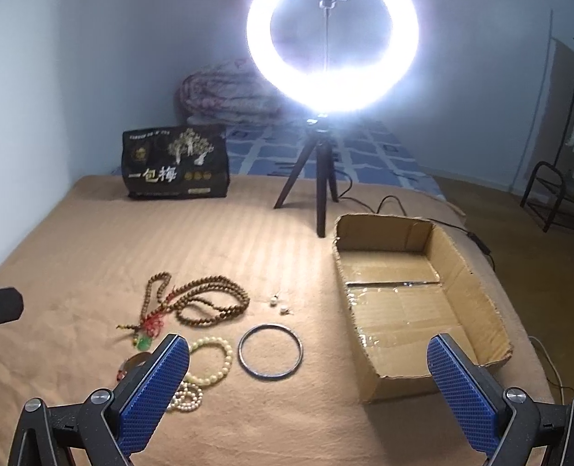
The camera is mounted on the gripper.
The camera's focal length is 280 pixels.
Input: How much farther from the viewer is the spot at pixel (358, 306) than the spot at pixel (407, 344)? Roughly is fine.
Output: 0.05 meters
Input: the depth at the spot at pixel (455, 138)? Roughly is fine.
Output: 1.55 meters
Input: Find the distance between the spot at pixel (389, 201) and the camera. Roughly is fine.
Output: 0.59 meters
Input: distance from camera to the spot at pixel (537, 223)? Roughly is fine.
Output: 1.29 meters
Input: Based on this photo, what's the distance between the spot at pixel (135, 265) and the spot at pixel (537, 223)? Roughly is fine.
Output: 2.04 meters
